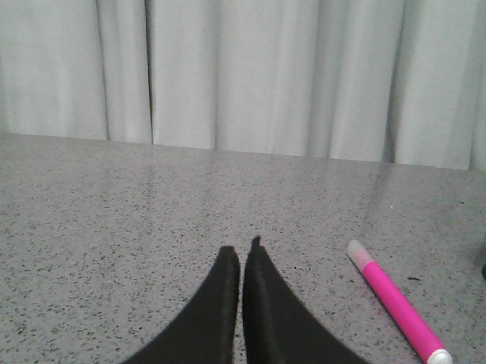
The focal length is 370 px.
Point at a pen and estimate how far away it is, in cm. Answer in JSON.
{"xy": [426, 343], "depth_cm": 22.8}
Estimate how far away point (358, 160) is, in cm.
64.5
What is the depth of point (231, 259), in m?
0.100
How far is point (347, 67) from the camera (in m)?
0.590
